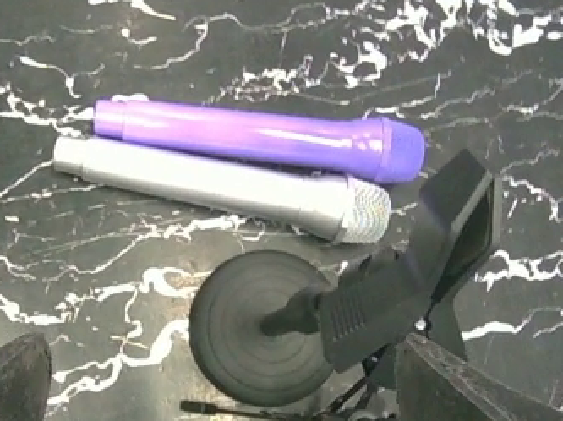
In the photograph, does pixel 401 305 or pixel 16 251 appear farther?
pixel 16 251

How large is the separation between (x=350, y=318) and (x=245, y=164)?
0.908 feet

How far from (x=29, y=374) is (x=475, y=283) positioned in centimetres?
43.6

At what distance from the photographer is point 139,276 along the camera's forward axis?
1.503 feet

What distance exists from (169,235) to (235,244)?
0.048 meters

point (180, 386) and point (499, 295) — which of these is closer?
point (180, 386)

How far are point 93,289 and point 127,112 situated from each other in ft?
0.409

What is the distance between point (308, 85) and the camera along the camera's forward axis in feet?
1.720

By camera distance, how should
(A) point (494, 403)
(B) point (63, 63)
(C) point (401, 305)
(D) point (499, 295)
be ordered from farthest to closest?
(D) point (499, 295) → (B) point (63, 63) → (C) point (401, 305) → (A) point (494, 403)

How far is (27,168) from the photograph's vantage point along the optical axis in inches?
18.06

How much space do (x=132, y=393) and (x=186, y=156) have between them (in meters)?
0.166

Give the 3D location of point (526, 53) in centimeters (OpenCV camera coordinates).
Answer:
(20.2, -12.9, 57.7)

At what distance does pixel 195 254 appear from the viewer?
0.471 metres

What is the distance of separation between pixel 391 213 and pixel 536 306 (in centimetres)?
13.4

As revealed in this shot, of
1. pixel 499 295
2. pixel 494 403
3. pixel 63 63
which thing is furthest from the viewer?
pixel 499 295

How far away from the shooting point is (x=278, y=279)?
46.3 centimetres

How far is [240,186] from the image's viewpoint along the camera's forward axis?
45.7cm

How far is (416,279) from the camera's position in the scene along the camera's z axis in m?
0.209

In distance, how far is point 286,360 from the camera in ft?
1.471

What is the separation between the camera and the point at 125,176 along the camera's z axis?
1.475ft

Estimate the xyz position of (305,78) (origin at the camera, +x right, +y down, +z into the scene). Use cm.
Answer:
(1.7, -10.1, 52.5)

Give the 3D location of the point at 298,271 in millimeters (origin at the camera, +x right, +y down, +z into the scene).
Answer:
(11, 43, 470)

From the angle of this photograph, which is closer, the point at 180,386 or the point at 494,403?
the point at 494,403
